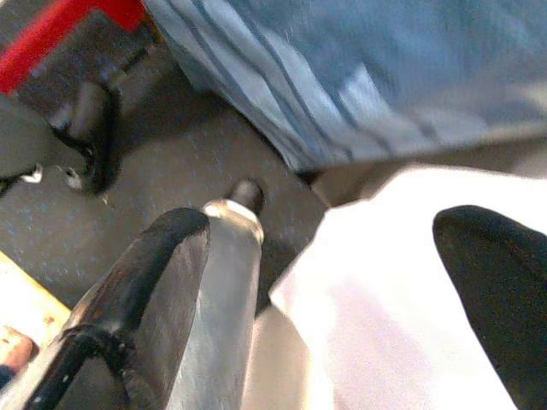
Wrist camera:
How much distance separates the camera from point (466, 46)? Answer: 159 mm
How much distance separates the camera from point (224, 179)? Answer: 641 mm
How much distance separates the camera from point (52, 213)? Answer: 624 mm
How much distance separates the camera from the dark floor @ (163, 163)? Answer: 629 mm
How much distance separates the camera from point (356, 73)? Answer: 216 mm
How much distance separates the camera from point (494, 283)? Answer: 76 mm
